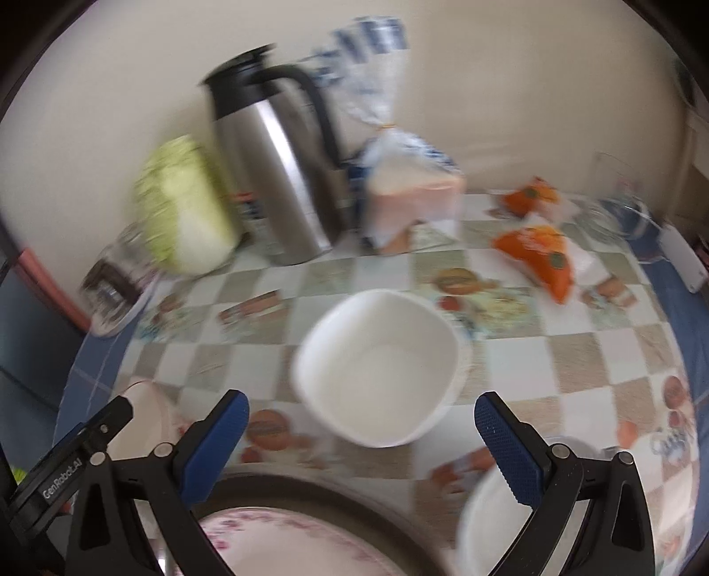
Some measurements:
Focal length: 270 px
the white square-ish bowl seen at [377, 368] ↔ the pink-patterned plate seen at [301, 541] distance - 0.160 m
farther from camera (the pink-patterned plate seen at [301, 541] vs the point at [529, 309]) - the point at [529, 309]
more remote of the point at [208, 363] and the bagged loaf seen at [412, 191] - the point at [208, 363]
foreground pick, the point at [324, 401] vs the white square-ish bowl seen at [377, 368] - the point at [324, 401]
